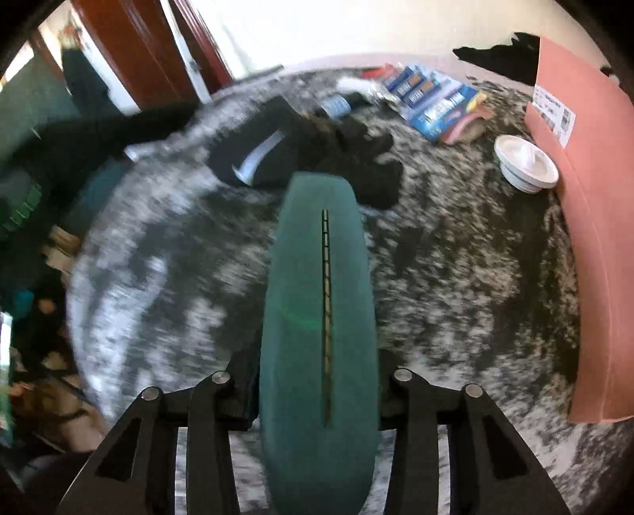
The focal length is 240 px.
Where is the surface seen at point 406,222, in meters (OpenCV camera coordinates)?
(0.069, -0.034, 0.166)

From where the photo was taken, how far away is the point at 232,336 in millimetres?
162

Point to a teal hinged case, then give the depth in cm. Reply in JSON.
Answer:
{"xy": [317, 317], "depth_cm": 8.1}

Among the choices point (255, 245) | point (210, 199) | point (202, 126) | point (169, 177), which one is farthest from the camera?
point (202, 126)

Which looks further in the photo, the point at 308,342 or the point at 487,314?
the point at 487,314

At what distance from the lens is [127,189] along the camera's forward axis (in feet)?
1.359

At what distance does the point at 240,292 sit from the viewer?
17.8 cm

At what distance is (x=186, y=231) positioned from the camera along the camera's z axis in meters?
0.240

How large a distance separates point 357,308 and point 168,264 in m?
0.219

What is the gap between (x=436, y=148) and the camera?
19.5 cm

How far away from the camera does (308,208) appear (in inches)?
4.36

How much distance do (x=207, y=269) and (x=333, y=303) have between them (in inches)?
6.04

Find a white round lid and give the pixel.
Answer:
(527,164)

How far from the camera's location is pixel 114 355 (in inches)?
7.55

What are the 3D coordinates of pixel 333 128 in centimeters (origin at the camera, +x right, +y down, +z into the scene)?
(2.0, -12.6, 19.1)

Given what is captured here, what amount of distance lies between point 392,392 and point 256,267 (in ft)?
0.462

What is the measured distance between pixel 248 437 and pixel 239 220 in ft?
0.593

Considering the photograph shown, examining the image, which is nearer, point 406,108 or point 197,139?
point 406,108

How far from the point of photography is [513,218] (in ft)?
0.456
